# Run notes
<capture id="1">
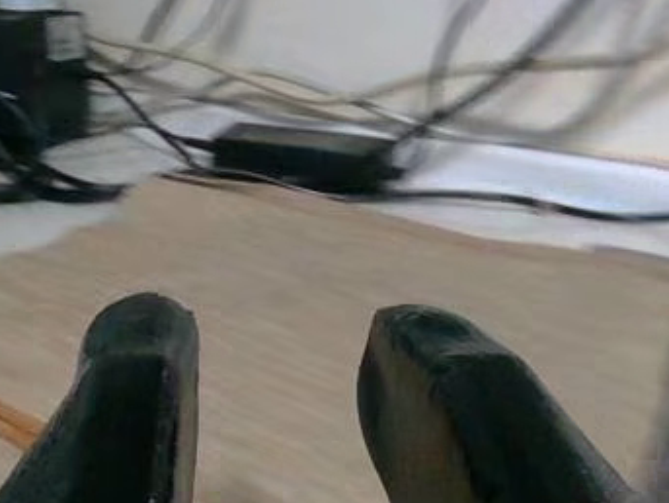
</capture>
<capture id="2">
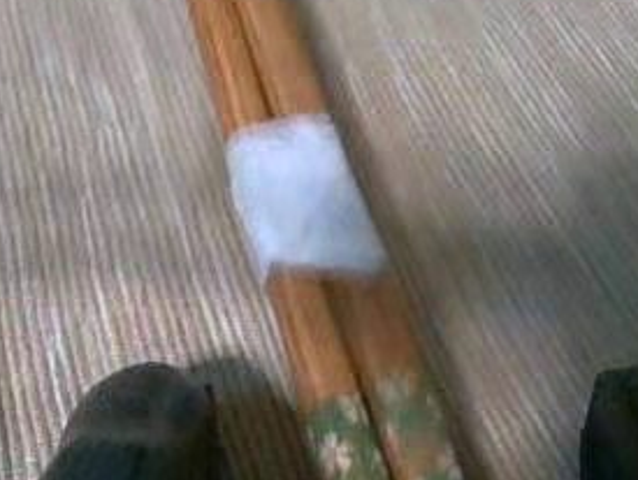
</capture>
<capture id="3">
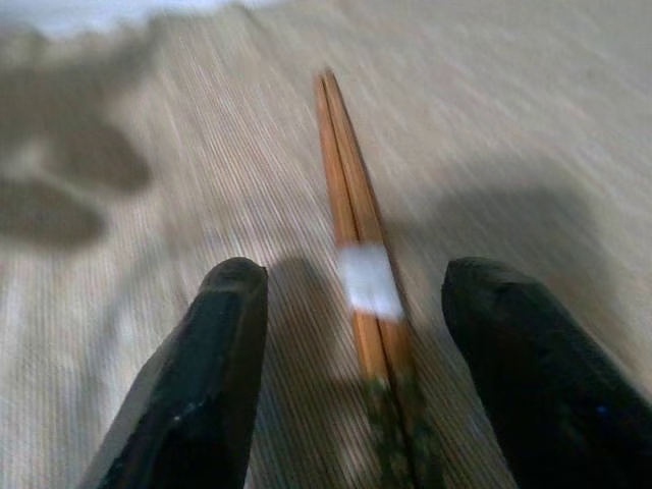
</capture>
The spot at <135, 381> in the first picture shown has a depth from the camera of 73 millimeters.
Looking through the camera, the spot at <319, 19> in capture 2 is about 143 millimeters away.
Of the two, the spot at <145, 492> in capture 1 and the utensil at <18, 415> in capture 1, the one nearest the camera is the spot at <145, 492> in capture 1.
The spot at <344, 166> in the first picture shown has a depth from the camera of 525 millimeters.
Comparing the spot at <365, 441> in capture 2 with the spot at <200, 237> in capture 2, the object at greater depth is the spot at <200, 237> in capture 2.
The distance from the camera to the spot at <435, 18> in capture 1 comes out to 541 millimeters.
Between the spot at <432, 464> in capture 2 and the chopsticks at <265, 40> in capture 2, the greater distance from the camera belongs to the chopsticks at <265, 40> in capture 2.
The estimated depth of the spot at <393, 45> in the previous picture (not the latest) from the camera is 140 millimeters.
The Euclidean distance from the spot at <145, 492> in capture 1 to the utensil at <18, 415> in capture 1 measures 232 millimeters.
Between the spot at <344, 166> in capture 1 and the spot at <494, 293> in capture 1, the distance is 173 millimeters.
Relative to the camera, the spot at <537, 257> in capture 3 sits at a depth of 119 millimeters.
